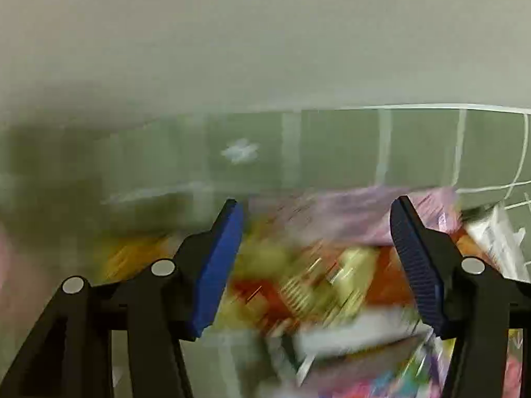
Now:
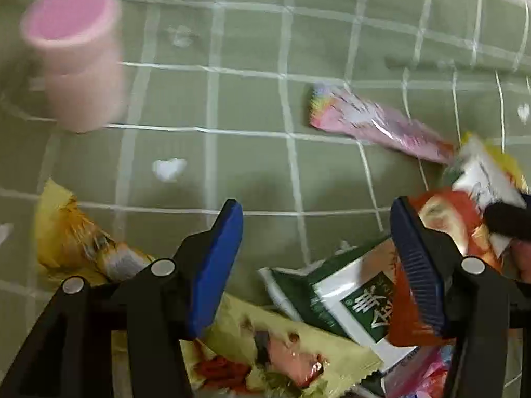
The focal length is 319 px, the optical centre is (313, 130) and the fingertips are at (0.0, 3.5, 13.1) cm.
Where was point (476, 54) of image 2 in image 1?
[459, 196]
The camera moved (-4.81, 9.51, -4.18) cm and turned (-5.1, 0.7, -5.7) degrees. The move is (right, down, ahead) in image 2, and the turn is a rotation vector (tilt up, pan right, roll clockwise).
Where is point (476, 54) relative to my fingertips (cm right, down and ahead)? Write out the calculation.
Match in image 1: (459, 196)
Lens distortion: too large to triangulate
Depth by eye: about 22.8 cm
Right of the camera: about 13.1 cm
Down from the camera: about -6.1 cm
From the fingertips = (right, down, depth) - fingertips = (13.1, -6.1, 22.8) - (0.0, 3.5, 13.1) = (13.1, -9.6, 9.7) cm
Between the fingers? no
